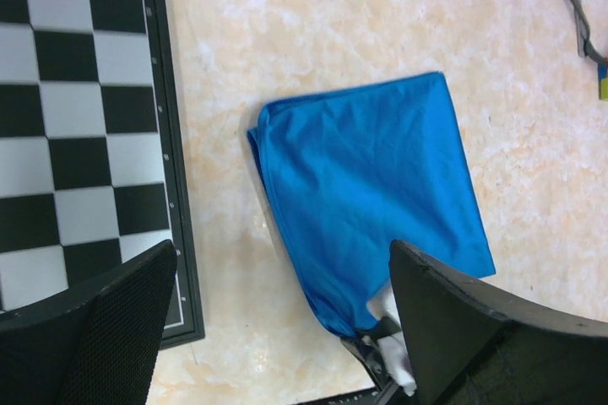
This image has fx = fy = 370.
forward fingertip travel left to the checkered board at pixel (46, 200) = 7.1cm
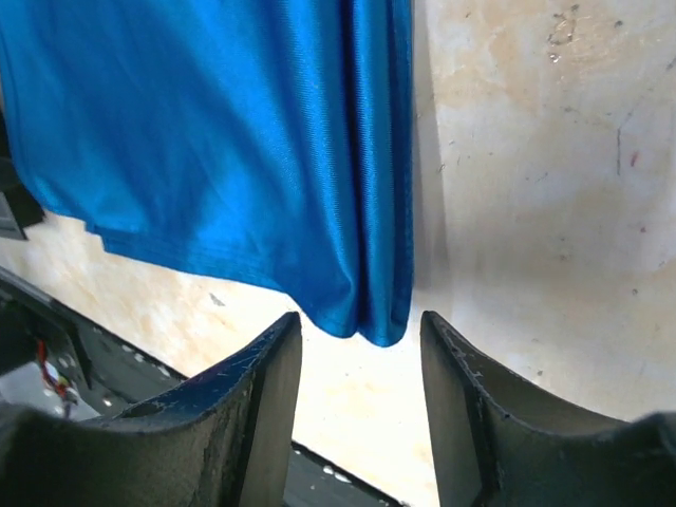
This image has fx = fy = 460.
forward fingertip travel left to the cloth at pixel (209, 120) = 8.5cm
